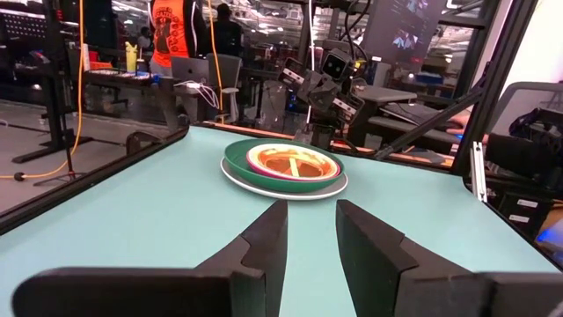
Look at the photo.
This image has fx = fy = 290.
[request] Say whether the spot at column 464, row 172 is located less than 1 ft from the camera that shot this. Reply YES or NO.
[reply] NO
[request] Guess how far the spot at column 200, row 64 is from the lens.
[reply] 7.5 ft
[request] which is deeper the spot at column 103, row 31 or the spot at column 385, row 130
[reply] the spot at column 103, row 31
[request] The spot at column 385, row 130 is how far from the spot at column 117, row 92?
[reply] 12.2 ft
[request] Along the viewing direction, how far away is the spot at column 117, row 92?
[reply] 12.0 ft
[request] Estimate the distance from the camera to the spot at column 137, row 72.
[reply] 7.3 ft
[request] how far is it the spot at column 323, row 283 to the spot at column 103, row 31
[reply] 12.3 ft
